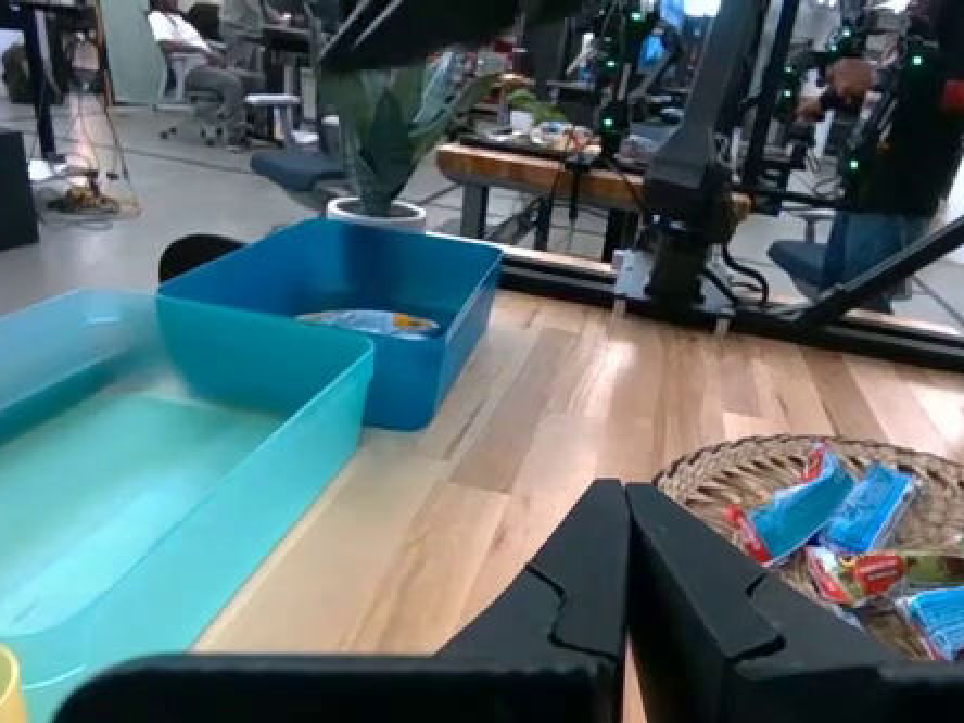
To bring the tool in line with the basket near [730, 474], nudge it right.
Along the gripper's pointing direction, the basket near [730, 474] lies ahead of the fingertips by 31.8 centimetres.
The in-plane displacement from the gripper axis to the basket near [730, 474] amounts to 9.3 centimetres right and 14.9 centimetres down.
